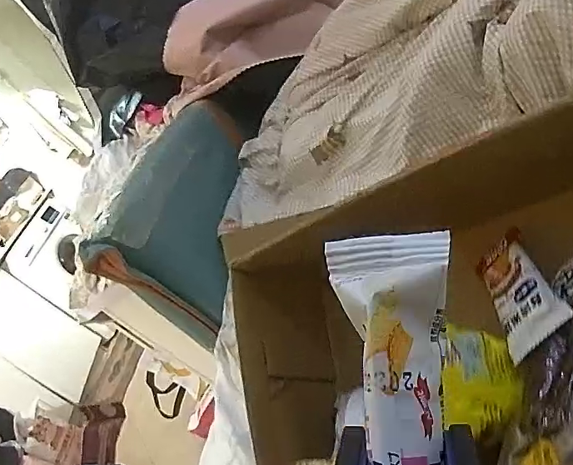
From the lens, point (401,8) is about 25.6 in away.
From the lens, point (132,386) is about 86.9 in away.
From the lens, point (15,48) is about 120.6 in away.
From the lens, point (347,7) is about 29.3 in away.
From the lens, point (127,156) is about 43.2 in away.
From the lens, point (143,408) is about 77.6 in away.
